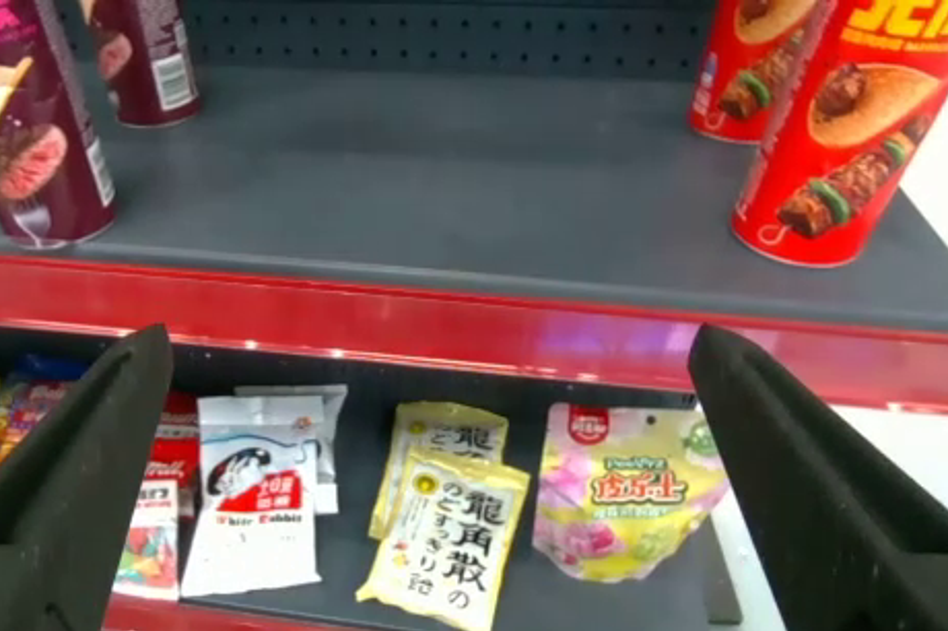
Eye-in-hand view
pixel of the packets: (452, 514)
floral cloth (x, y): not in view
